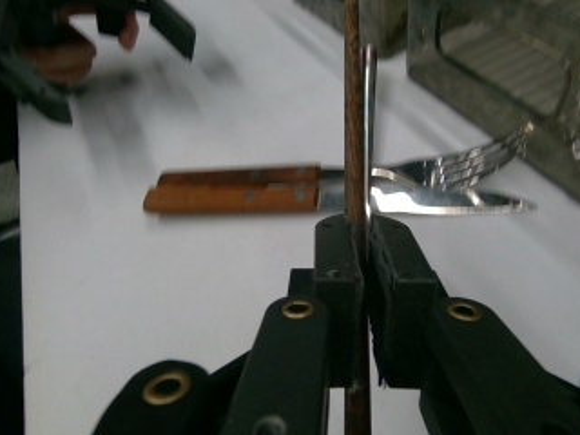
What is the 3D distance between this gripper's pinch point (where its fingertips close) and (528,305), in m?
0.097

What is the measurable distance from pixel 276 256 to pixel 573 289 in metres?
0.132

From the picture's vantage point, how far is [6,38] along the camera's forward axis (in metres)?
0.228

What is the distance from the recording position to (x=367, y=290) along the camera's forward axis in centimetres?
8.9

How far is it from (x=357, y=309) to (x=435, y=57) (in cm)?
20.3

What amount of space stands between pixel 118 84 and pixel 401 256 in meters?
0.339

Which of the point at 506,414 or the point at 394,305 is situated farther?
the point at 394,305

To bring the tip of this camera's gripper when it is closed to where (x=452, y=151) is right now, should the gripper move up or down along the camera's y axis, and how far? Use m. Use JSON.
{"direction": "up", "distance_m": 0.044}

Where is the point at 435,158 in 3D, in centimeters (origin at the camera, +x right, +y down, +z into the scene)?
(8.0, -3.2, 21.0)

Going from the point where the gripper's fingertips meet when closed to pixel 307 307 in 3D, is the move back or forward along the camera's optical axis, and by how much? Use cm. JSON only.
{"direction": "back", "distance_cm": 4.2}

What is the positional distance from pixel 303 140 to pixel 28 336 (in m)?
0.181

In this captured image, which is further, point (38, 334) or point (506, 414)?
point (38, 334)

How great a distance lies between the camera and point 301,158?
0.782 ft

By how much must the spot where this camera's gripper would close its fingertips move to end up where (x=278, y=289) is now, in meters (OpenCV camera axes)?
(-0.022, 0.027, 0.076)

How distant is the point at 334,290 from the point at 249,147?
0.196 m

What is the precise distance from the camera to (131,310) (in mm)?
199

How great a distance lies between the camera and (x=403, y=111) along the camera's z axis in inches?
9.63

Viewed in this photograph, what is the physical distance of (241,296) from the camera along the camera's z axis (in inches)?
7.45

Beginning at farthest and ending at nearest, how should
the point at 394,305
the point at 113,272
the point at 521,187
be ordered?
the point at 113,272 → the point at 521,187 → the point at 394,305

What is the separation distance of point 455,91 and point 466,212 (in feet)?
0.263

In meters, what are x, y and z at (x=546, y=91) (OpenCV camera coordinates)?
(0.113, -0.056, 0.165)

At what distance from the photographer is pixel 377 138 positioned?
235mm

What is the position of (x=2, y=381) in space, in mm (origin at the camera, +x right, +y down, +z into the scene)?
(-194, 111, 281)

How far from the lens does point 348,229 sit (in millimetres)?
93

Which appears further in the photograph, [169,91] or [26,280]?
[169,91]

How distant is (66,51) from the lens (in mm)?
302

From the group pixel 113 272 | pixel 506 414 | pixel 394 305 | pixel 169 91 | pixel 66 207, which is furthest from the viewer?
pixel 169 91
